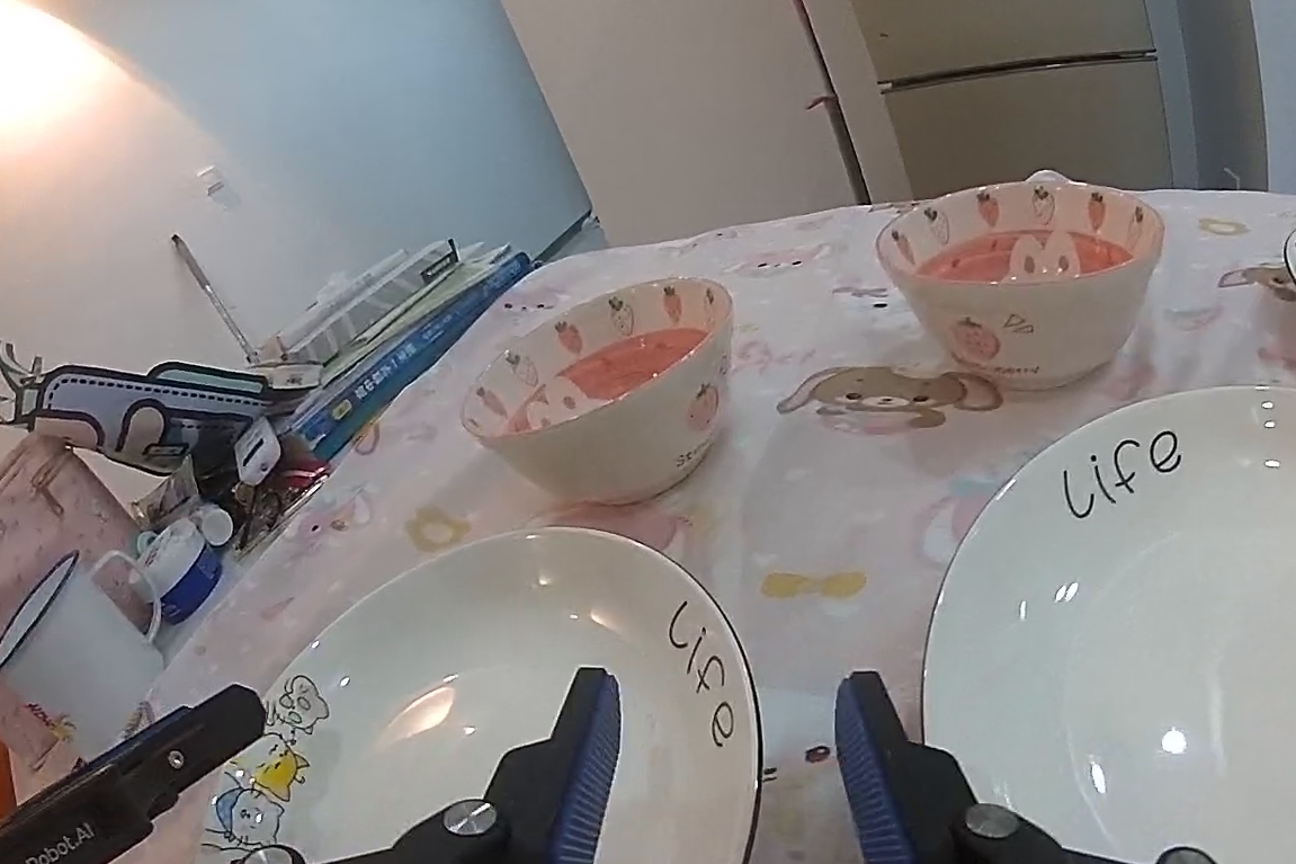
Question: Which vertical edge of the picture, right or left, is nearest to the cat plate at pixel [1267, 630]?
Answer: right

Question: If this image were split down the middle into two tiles, which tile would hold the part of the cat plate at pixel [1267, 630], right or left?
Answer: right

